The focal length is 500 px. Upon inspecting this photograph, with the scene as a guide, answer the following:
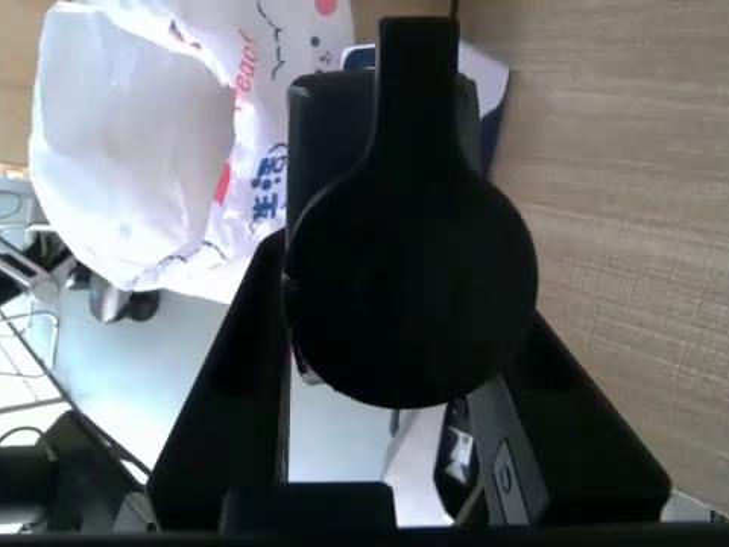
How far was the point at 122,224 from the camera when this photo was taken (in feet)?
1.512

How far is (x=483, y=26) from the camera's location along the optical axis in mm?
350

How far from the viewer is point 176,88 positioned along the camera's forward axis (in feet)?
1.662

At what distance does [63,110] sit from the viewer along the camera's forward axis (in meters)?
0.460

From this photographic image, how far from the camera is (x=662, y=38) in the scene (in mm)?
282

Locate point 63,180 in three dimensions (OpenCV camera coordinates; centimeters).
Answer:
(-29.3, -9.1, 46.1)

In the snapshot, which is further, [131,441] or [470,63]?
[131,441]

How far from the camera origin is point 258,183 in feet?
1.162

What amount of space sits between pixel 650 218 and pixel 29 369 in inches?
133.00

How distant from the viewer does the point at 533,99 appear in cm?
32.7

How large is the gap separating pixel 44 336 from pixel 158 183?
2.965 m

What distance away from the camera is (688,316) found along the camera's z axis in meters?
0.274

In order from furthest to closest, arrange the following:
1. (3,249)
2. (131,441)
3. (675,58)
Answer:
(131,441) > (3,249) > (675,58)

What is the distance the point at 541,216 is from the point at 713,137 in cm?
9.3

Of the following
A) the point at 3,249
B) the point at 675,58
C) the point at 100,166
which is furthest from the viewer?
the point at 3,249

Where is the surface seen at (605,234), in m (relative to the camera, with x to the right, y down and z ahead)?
(0.139, -0.022, 0.299)

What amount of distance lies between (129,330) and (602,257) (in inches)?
90.24

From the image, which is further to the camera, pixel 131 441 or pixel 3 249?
pixel 131 441

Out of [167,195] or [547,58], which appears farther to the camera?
[167,195]

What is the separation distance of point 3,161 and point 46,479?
0.486m

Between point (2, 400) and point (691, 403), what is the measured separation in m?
3.273

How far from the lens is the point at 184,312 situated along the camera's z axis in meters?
1.917

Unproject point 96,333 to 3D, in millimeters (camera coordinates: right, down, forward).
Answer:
(-1378, 310, 2456)
